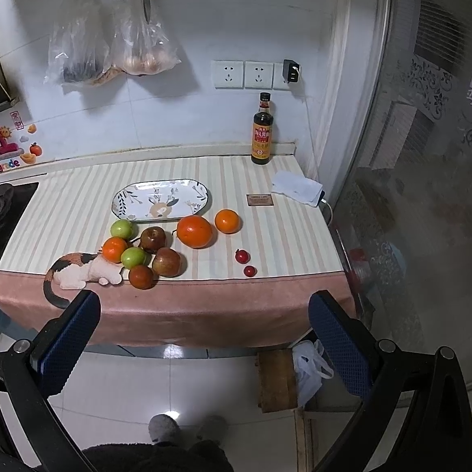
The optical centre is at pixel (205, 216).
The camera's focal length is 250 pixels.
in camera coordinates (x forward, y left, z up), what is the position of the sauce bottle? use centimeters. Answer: (71.0, -18.0, 30.2)
